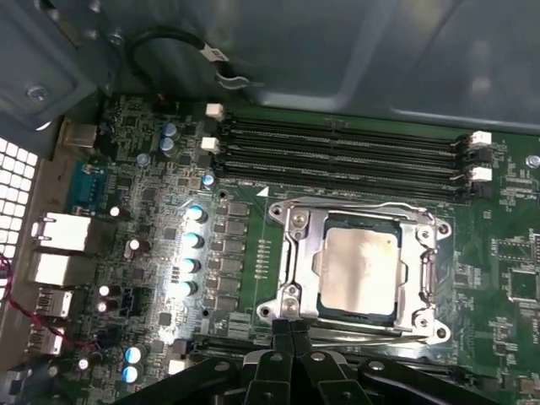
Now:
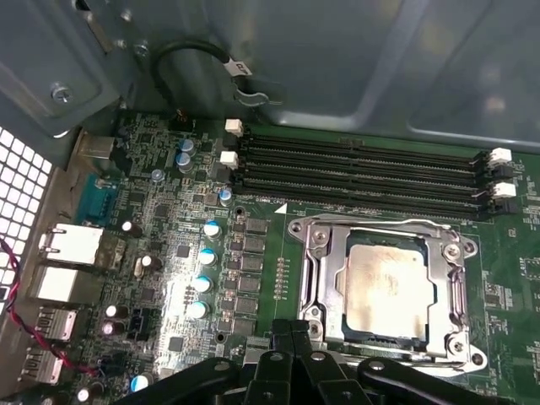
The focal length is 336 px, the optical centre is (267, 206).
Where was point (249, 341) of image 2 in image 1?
[231, 316]
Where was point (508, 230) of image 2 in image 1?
[483, 212]
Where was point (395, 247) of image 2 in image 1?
[371, 230]
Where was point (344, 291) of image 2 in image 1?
[320, 272]
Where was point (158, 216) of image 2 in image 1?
[145, 200]
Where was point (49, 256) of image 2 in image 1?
[42, 243]
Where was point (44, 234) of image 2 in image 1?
[36, 223]
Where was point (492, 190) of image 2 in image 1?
[469, 174]
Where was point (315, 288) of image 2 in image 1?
[292, 269]
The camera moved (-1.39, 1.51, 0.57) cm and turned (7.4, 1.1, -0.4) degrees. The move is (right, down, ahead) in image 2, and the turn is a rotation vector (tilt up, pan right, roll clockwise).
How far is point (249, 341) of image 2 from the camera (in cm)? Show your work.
Same point in image 1: (231, 316)
Lens distortion: small
Without the rotation = (231, 316) rotated by (-7.4, -1.1, 0.4) degrees = (221, 366)
Disparity in x = 221 - 249 = -28 px
Pixels from centre = 221 - 267 = -46 px
Depth = (focal length × move right - pixels from centre × move ahead) / disparity = (336 × (-1.39) - (-46) × 0.57) / (-28) = (-467.04 - (-26.22)) / (-28) = -440.82 / (-28) = 15.7 cm
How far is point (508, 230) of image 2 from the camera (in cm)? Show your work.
Same point in image 1: (483, 212)
Lens distortion: small
Without the rotation = (483, 212) rotated by (-7.4, -1.1, 0.4) degrees = (476, 257)
Disparity in x = 476 - 508 = -32 px
Pixels from centre = 476 - 267 = 209 px
Depth = (focal length × move right - pixels from centre × move ahead) / disparity = (336 × (-1.39) - 209 × 0.57) / (-32) = (-467.04 - 119.13) / (-32) = -586.17 / (-32) = 18.3 cm
